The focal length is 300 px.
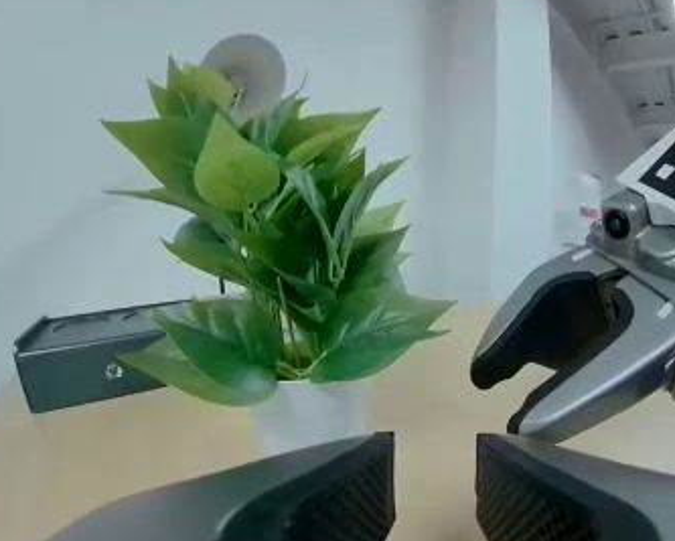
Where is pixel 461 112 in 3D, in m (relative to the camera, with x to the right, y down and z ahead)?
(0.471, -0.665, 1.117)

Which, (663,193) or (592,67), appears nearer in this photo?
(663,193)

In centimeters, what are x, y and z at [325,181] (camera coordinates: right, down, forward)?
(-0.9, -5.6, 19.3)

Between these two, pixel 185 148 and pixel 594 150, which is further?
pixel 594 150

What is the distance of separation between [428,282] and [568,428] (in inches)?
45.98

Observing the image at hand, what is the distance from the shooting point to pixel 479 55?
1.02m

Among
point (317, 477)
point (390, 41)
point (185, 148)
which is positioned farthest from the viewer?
point (390, 41)

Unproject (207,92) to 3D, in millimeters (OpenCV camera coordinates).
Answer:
(-92, -118, 197)

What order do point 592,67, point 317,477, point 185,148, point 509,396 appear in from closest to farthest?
point 317,477 → point 185,148 → point 509,396 → point 592,67

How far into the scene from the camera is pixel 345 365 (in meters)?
0.16

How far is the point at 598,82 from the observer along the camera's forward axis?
1911 mm

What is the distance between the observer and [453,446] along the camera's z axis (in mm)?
222

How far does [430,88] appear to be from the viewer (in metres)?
1.11

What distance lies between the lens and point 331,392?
7.07 inches

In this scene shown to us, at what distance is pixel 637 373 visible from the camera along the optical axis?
0.236ft

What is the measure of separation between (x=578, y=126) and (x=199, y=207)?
269.8cm

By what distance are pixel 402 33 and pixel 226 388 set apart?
1322mm

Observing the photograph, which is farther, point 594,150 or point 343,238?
point 594,150

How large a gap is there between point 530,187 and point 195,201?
4.352 ft

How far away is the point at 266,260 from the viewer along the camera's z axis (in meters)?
0.16

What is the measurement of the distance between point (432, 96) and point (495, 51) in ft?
1.01

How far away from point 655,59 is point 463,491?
3.60 m

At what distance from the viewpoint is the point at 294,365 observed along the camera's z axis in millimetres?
186
